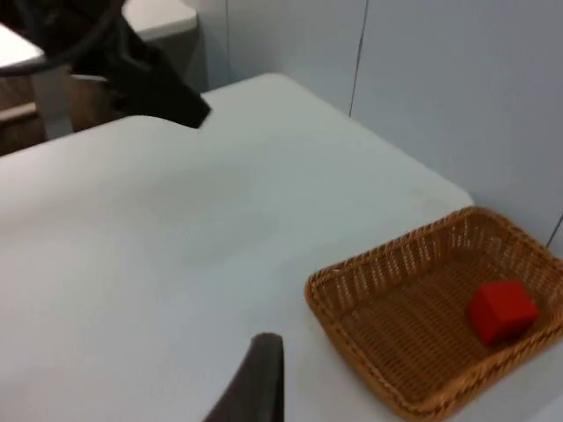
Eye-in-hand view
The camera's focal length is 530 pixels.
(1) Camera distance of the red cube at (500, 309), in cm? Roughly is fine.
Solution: About 57 centimetres.
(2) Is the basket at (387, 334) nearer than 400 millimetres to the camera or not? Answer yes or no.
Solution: No
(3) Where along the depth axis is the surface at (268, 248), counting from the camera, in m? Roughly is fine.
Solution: 0.72 metres.
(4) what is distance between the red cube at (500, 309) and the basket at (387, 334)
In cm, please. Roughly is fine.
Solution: I get 12 centimetres.
